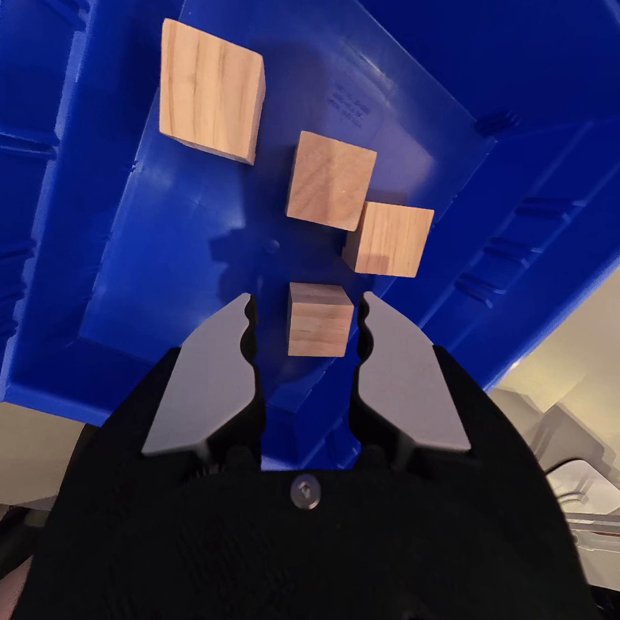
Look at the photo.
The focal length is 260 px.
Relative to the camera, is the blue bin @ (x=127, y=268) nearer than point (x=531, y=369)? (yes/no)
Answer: yes
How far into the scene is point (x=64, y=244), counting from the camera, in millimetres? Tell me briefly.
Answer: The distance between the lens and point (x=64, y=244) is 133 millimetres.
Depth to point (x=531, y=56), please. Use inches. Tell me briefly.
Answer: Point (x=531, y=56) is at a depth of 4.4 inches.
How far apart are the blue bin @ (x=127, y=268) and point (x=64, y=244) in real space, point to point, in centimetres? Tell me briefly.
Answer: The actual distance between the blue bin @ (x=127, y=268) and point (x=64, y=244) is close to 4.1 centimetres.
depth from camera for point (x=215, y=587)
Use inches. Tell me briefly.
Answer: The z-distance from the camera to point (x=215, y=587) is 1.5 inches.
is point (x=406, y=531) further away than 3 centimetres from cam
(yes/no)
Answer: yes
